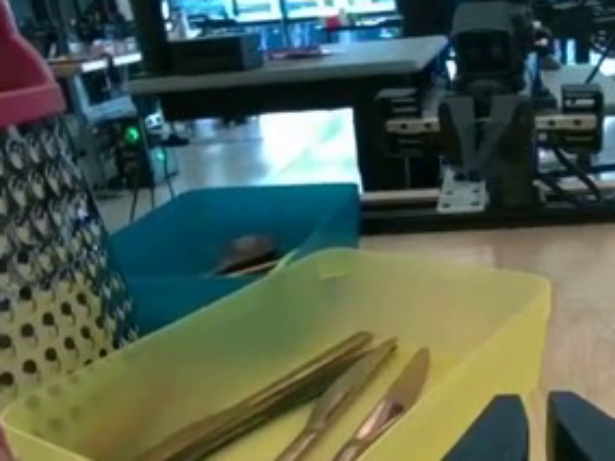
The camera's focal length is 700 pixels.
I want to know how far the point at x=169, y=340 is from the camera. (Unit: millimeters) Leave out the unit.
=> 440
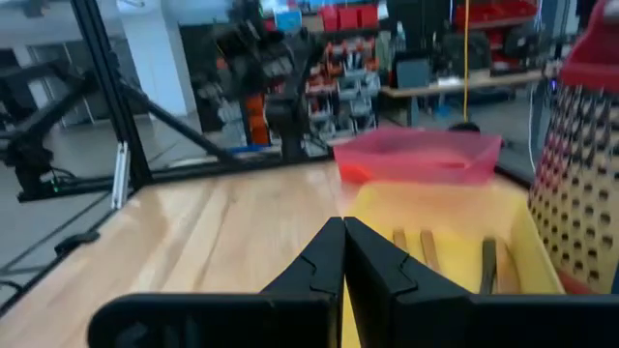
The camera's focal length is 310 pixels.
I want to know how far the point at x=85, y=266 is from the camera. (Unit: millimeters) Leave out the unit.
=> 441
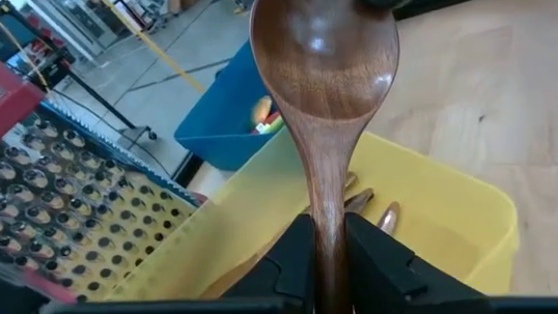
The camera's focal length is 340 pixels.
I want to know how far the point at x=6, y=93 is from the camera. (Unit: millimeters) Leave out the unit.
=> 231
